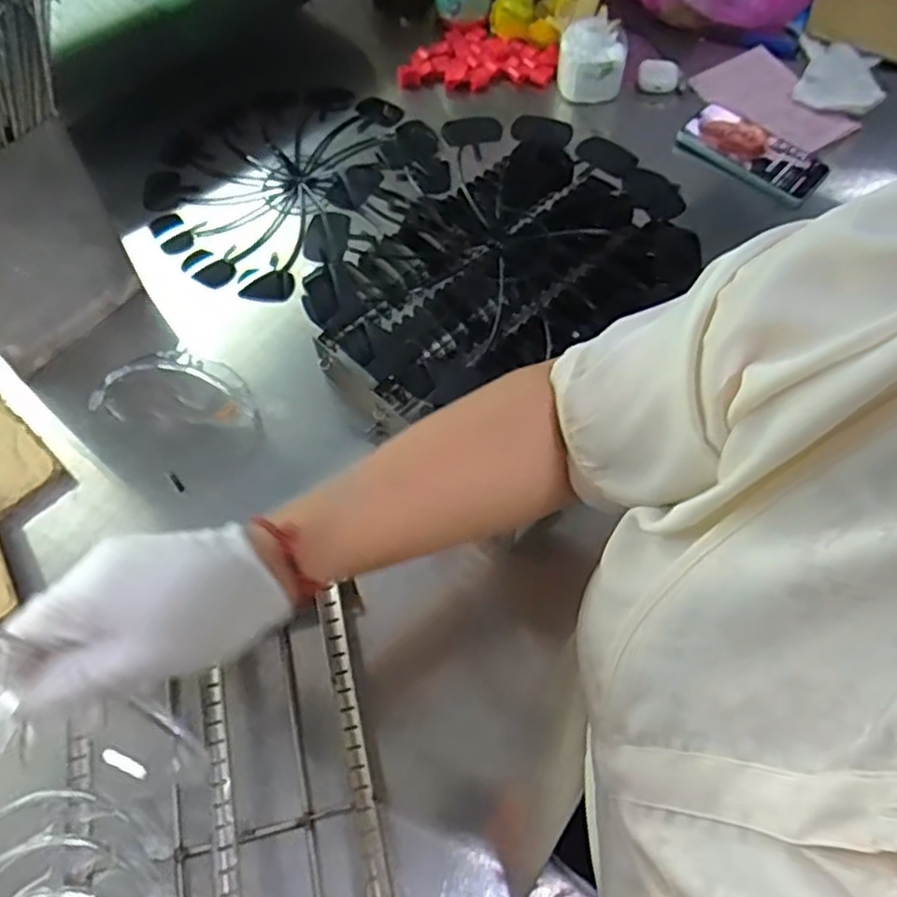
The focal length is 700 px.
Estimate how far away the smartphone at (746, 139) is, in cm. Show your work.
Opposite edges: (687, 121), (816, 190)
True size parallel to the image plane ≈ 16.9 cm
Size in the image = √((816 - 687)² + (190 - 121)²) = 146 px
Depth = focal length · true size / size in the image = 700 · 16.9 / 146 = 81.0 cm
